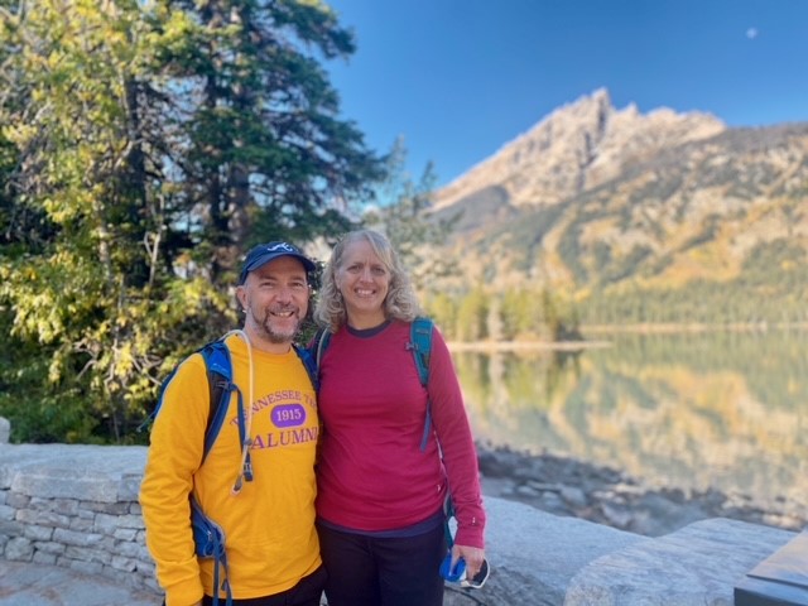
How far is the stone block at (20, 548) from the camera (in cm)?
362.5
